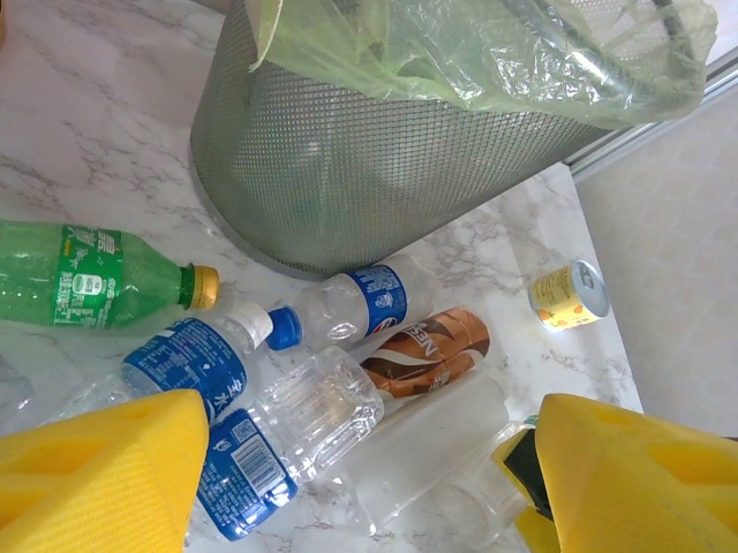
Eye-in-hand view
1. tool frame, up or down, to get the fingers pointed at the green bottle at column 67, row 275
Down.
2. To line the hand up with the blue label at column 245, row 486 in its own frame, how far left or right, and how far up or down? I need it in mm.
Left 70 mm and down 152 mm.
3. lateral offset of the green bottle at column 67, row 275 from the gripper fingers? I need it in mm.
Left 167 mm.
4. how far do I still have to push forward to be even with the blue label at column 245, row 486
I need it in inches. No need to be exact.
3 in.
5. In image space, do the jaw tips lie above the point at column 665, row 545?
Yes.
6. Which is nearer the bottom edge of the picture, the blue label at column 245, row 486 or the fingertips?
The blue label at column 245, row 486.
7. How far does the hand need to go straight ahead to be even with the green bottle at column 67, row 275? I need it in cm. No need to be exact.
14 cm.
